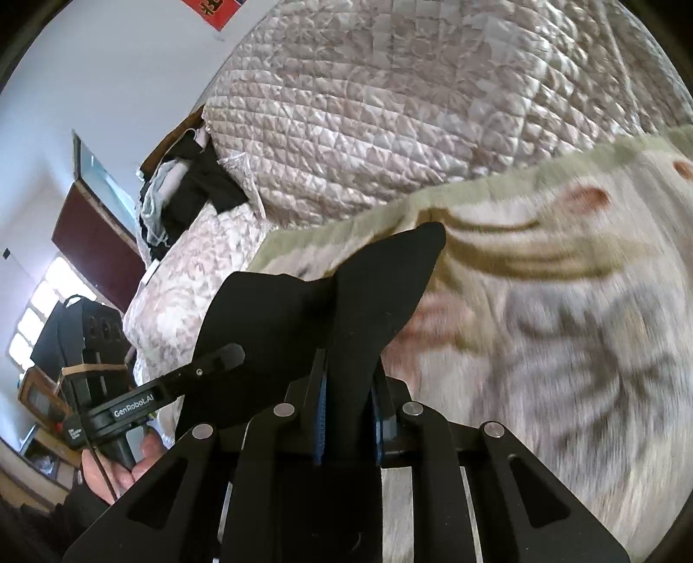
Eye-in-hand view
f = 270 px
Q1. Point 506,173 and the blanket at 563,324: which is further from the camera?
A1. Point 506,173.

Q2. Which object lies further away from the lens, point 230,364 or point 514,212?
A2. Point 514,212.

Q3. Tell me the distance from the viewpoint to point 239,127. Answer in cm.
A3. Approx. 48.9 cm.

Q4. Could you estimate how far point 509,269 is from the camera (cm)?
A4. Approx. 21.1 cm.

Q5. Tell me the distance from the viewpoint to point 492,186. Answer in cm.
A5. Approx. 30.0 cm.

